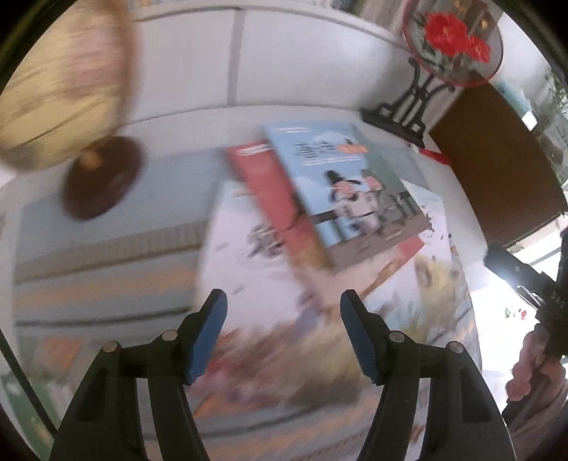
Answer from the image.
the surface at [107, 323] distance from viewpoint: 153 mm
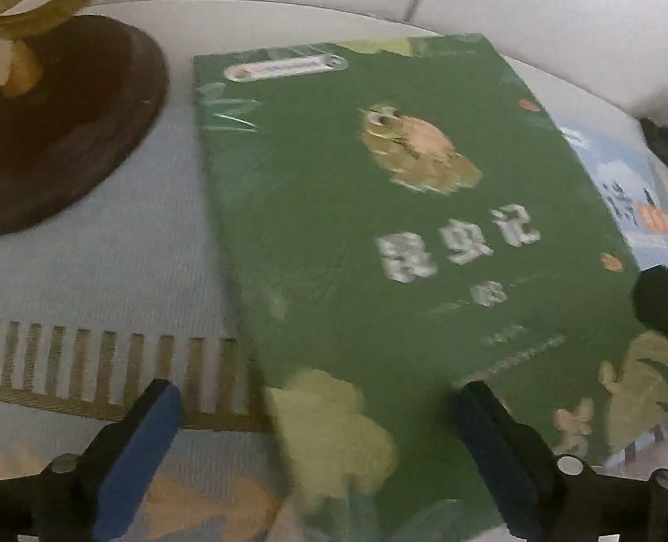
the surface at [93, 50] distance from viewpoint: 130 mm
